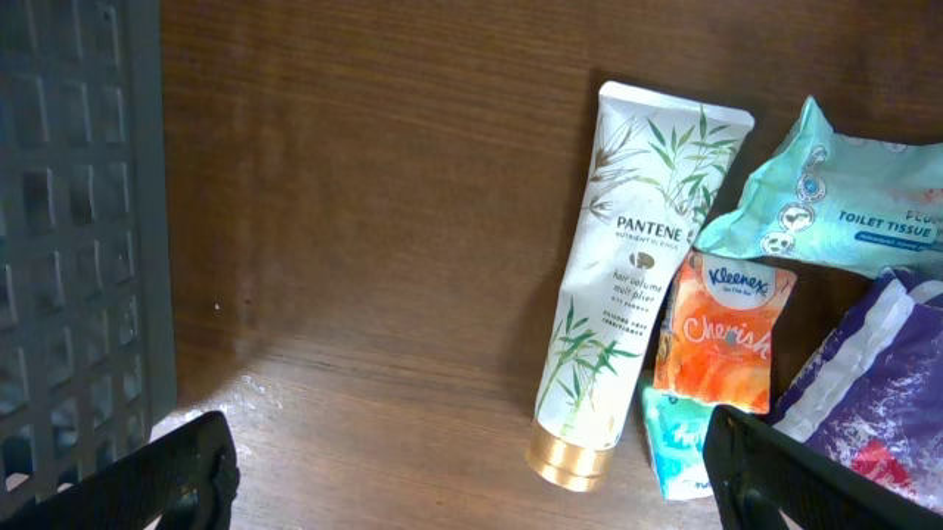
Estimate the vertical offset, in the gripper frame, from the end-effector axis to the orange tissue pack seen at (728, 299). 0.048m down
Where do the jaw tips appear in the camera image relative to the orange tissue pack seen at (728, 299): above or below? below
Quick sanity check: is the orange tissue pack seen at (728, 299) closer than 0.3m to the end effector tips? yes
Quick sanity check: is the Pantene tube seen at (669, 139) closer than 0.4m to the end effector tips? yes
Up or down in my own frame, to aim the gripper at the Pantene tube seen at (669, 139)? up
